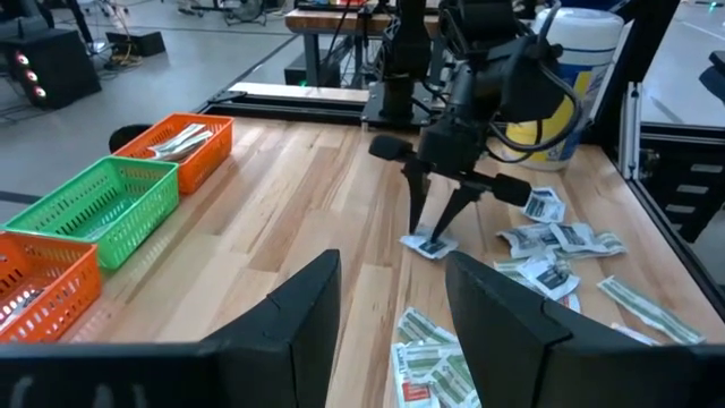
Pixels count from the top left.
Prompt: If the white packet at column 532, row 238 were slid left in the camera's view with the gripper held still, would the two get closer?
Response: Yes

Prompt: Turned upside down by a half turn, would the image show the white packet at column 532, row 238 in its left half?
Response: Yes

